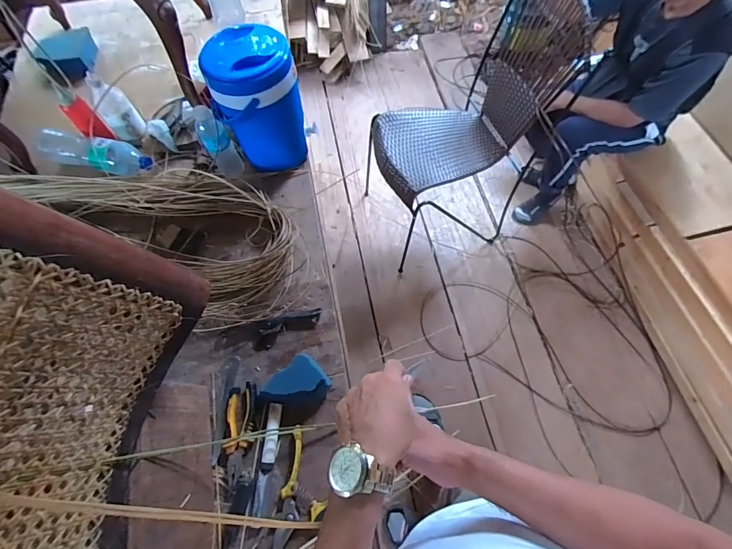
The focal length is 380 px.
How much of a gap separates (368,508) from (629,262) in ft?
4.988

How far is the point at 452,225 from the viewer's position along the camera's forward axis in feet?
5.420

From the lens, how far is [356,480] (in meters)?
0.341

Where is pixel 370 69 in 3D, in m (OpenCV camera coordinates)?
(0.026, -1.123, 2.084)

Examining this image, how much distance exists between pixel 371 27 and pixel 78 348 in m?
2.148

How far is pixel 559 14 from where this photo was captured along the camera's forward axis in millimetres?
1080

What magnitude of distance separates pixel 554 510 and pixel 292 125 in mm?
795

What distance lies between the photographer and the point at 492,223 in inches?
65.58

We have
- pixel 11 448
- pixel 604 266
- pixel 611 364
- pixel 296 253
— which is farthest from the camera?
pixel 604 266

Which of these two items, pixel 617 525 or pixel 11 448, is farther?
pixel 11 448

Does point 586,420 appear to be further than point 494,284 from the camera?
No

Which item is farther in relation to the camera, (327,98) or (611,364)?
(327,98)

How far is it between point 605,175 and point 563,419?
3.131 ft

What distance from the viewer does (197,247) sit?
84.4cm

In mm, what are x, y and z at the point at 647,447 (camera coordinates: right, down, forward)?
(929, 571, 1255)

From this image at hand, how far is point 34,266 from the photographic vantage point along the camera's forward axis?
0.369m

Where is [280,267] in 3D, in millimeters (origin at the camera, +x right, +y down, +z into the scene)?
(-173, -14, 771)

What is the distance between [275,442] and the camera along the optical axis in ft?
2.151

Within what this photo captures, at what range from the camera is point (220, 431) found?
68.4 cm

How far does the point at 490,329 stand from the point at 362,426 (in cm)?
118.7

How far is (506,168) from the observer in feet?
5.743

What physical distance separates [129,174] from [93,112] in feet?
0.534

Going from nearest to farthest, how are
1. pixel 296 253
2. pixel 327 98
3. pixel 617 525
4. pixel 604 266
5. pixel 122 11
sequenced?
1. pixel 617 525
2. pixel 296 253
3. pixel 122 11
4. pixel 604 266
5. pixel 327 98
